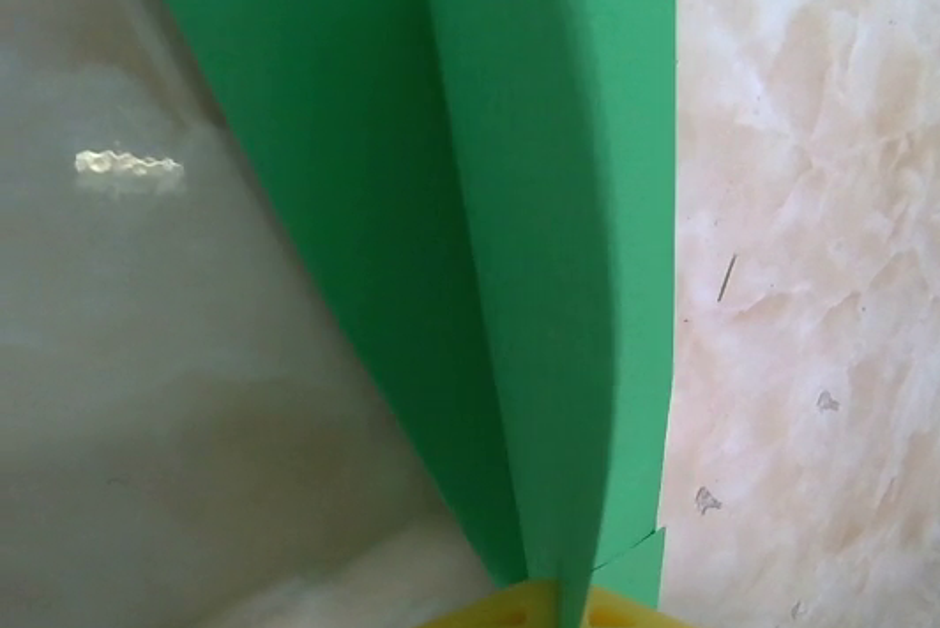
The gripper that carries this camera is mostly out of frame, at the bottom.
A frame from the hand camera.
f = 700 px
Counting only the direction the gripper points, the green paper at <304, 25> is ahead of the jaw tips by 1.6 centimetres.
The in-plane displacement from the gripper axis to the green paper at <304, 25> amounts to 2.9 centimetres to the left and 7.2 centimetres up.
